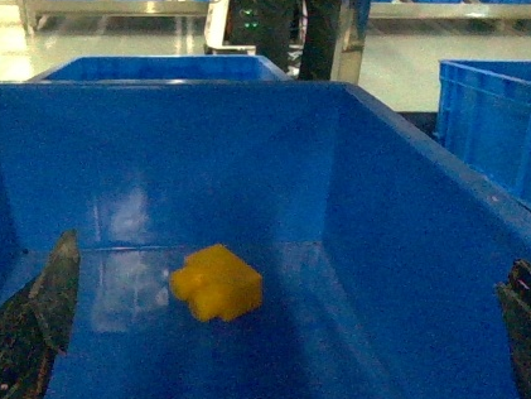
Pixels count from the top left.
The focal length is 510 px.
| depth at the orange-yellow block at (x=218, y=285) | 42 centimeters |
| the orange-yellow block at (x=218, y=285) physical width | 7 centimeters |
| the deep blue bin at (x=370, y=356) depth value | 38 centimeters |
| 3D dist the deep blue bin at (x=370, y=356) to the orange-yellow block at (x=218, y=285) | 13 centimeters |
